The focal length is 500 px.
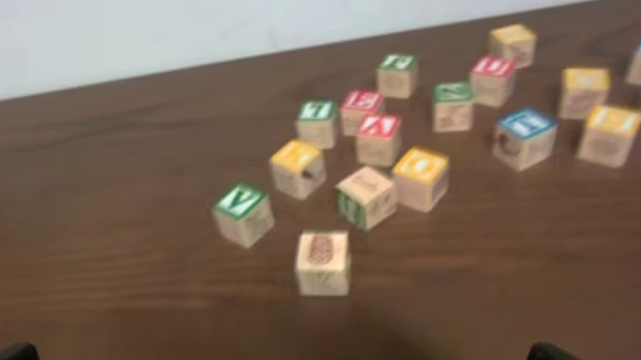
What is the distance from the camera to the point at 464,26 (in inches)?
22.60

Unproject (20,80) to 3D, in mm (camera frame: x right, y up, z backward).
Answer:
(-375, 126, -591)

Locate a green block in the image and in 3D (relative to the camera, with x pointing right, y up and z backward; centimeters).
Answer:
(241, 212), at (-5.6, -2.3, -34.5)

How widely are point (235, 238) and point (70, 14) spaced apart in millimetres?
370

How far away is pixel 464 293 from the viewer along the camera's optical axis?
312 mm

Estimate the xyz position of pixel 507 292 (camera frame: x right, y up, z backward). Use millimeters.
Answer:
(113, -69, -310)

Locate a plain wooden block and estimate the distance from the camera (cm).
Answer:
(322, 261), 30.4 cm

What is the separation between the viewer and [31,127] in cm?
53.5

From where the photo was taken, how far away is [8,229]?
407 millimetres

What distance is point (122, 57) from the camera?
1.912ft

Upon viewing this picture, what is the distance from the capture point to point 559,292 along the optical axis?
30.6 centimetres

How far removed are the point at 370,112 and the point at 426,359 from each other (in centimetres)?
21.1

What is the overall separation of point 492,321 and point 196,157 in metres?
0.285

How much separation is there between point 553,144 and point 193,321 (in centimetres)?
29.2

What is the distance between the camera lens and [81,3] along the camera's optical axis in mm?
539

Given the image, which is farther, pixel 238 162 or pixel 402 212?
pixel 238 162

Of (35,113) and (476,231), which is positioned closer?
(476,231)

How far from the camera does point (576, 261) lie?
1.056 ft

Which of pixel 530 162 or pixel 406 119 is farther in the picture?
pixel 406 119
